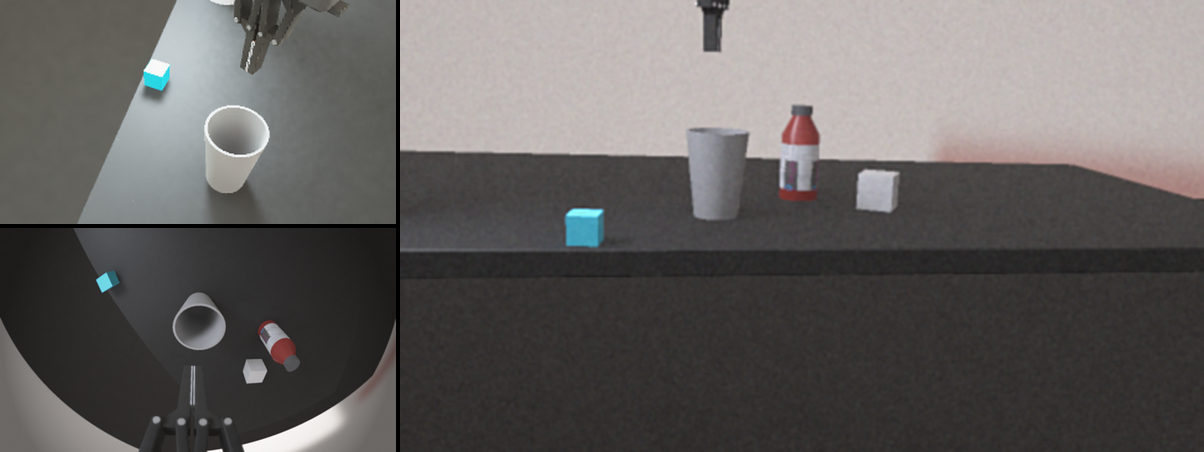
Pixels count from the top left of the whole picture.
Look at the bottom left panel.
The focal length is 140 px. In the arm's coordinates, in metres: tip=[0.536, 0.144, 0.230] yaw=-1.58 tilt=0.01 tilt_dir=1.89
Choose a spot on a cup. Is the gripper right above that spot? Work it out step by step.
Cup: pixel (199, 323)
Spot straight below the gripper: (196, 302)
Gap right in the picture ≈ 0.008 m
Gap up in the picture ≈ -0.035 m
Picture right, in the arm's axes = (cos(yaw), sin(yaw)) = (cos(-1.58), sin(-1.58)) = (-0.009, -1.000)
Picture up, in the arm's axes = (-sin(yaw), cos(yaw)) = (1.000, -0.009)
Move = gap right * picture right + gap up * picture up = 0.008 * (-0.009, -1.000) + (-0.035) * (1.000, -0.009) = (-0.035, -0.008) m
New position = tip + move = (0.536, 0.144) + (-0.035, -0.008) = (0.501, 0.136) m
Length of the move = sqrt((-0.035)^2 + (-0.008)^2) = 0.036 m
Lined up (within 0.02 m)? 0.036 >= 0.02, so no
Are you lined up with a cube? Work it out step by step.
Cube: pixel (107, 280)
Spot straight below the gripper: (196, 302)
Gap right in the picture ≈ -0.179 m
Gap up in the picture ≈ 0.058 m
Picture right, in the arm's axes = (cos(yaw), sin(yaw)) = (cos(-1.58), sin(-1.58)) = (-0.009, -1.000)
Picture up, in the arm's axes = (-sin(yaw), cos(yaw)) = (1.000, -0.009)
Move = gap right * picture right + gap up * picture up = -0.179 * (-0.009, -1.000) + 0.058 * (1.000, -0.009) = (0.060, 0.178) m
New position = tip + move = (0.536, 0.144) + (0.060, 0.178) = (0.596, 0.322) m
Length of the move = sqrt(0.060^2 + 0.178^2) = 0.188 m
Lined up (within 0.02 m)? 0.188 >= 0.02, so no
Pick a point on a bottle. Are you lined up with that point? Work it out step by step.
Bottle: pixel (278, 345)
Spot straight below the gripper: (196, 302)
Gap right in the picture ≈ 0.159 m
Gap up in the picture ≈ -0.042 m
Picture right, in the arm's axes = (cos(yaw), sin(yaw)) = (cos(-1.58), sin(-1.58)) = (-0.009, -1.000)
Picture up, in the arm's axes = (-sin(yaw), cos(yaw)) = (1.000, -0.009)
Move = gap right * picture right + gap up * picture up = 0.159 * (-0.009, -1.000) + (-0.042) * (1.000, -0.009) = (-0.043, -0.159) m
New position = tip + move = (0.536, 0.144) + (-0.043, -0.159) = (0.493, -0.015) m
Length of the move = sqrt((-0.043)^2 + (-0.159)^2) = 0.165 m
Lined up (within 0.02 m)? 0.165 >= 0.02, so no
